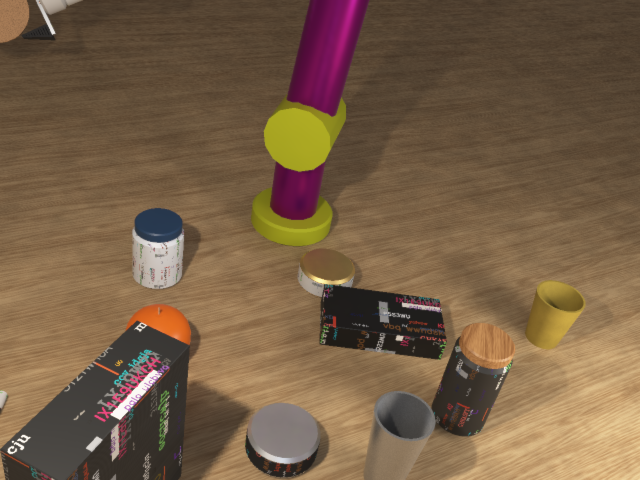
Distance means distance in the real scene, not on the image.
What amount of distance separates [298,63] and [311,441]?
1.719 ft

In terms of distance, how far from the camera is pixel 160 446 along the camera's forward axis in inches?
26.77

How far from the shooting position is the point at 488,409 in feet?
2.798

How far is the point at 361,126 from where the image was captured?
1.522 m

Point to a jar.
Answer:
(157, 248)

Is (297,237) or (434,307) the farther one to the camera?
(297,237)

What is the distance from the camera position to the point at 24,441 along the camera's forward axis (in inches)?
21.39

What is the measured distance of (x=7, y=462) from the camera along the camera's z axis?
542 mm

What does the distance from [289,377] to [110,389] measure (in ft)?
1.148

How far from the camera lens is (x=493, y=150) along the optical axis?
1.530 metres

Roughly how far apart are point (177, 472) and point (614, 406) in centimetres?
59.8

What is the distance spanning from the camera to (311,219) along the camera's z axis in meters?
1.147

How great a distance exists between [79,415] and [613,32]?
7.653ft

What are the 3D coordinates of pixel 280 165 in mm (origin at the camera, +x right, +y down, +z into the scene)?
(-62, -116, 1094)

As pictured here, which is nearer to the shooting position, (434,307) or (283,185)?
(434,307)

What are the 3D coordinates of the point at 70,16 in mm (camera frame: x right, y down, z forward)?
(-625, -560, 1753)

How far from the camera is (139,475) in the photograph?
25.89 inches
